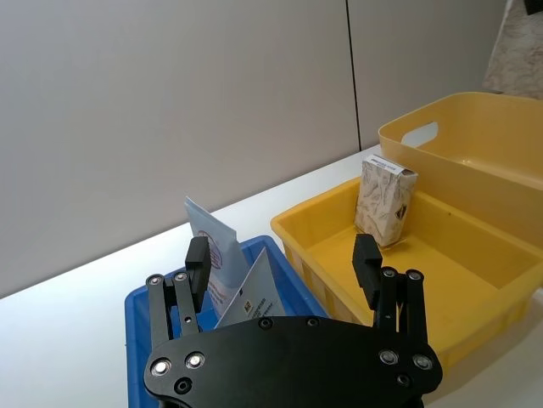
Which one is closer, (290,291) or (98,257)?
(290,291)

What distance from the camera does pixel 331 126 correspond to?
0.632m

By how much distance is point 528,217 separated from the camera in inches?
11.70

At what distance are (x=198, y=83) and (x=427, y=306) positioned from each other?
431mm

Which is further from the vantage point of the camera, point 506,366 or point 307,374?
point 506,366

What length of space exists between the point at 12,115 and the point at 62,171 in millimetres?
94

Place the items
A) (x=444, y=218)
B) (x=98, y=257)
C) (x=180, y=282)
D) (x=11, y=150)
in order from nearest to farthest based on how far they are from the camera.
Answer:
(x=180, y=282) < (x=444, y=218) < (x=11, y=150) < (x=98, y=257)

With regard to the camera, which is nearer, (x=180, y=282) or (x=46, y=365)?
(x=180, y=282)

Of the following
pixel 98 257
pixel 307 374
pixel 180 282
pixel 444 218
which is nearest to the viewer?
pixel 307 374

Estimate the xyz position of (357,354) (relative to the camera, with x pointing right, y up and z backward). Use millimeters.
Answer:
(28, -51, -109)

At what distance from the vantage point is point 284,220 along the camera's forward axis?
422 mm

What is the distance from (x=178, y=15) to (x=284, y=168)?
12.07 inches

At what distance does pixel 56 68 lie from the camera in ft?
1.423

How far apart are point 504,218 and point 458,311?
0.102 metres

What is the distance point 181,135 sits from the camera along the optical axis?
1.760 feet

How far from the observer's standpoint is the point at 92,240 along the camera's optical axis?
56.1 cm

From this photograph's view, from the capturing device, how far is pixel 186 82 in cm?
50.2

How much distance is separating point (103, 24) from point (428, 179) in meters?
0.453

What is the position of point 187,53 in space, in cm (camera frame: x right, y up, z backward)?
(-12.4, 21.1, -48.5)

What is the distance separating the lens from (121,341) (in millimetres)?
406

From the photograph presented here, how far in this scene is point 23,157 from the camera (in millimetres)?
466

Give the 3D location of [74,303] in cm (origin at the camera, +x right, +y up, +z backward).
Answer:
(-28.6, -14.9, -47.7)

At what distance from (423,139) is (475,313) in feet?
1.744
